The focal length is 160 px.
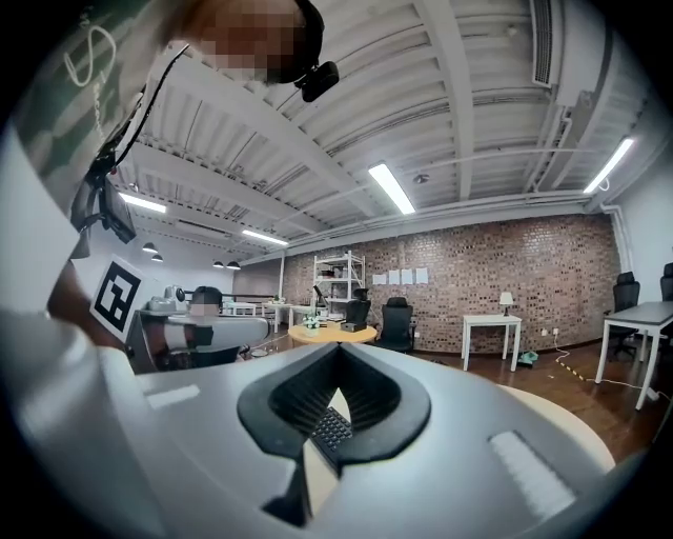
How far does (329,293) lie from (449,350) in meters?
2.876

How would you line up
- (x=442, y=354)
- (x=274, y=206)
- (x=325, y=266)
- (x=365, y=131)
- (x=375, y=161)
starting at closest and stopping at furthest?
(x=365, y=131), (x=375, y=161), (x=442, y=354), (x=274, y=206), (x=325, y=266)

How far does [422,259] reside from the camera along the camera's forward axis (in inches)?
112.63

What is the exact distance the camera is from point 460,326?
2.277 meters

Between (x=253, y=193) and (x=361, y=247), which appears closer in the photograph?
(x=253, y=193)

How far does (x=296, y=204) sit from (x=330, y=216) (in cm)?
89.6

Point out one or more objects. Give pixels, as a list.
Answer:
- keyboard [330, 425]

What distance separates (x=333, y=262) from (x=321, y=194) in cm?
149.5

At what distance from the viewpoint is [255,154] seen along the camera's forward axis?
1793 mm

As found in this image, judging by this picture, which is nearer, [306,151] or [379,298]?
[306,151]

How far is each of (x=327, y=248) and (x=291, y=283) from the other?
5.632ft

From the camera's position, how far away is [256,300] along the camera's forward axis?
4813mm

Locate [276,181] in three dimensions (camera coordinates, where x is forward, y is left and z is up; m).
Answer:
(2.452, 1.104, 1.457)

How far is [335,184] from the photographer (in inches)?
83.61

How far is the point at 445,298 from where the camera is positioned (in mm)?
2512

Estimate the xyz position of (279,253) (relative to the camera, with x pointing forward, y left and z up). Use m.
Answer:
(5.217, 2.075, 0.436)

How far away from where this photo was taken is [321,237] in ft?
13.639

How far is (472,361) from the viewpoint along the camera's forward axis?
190.0cm
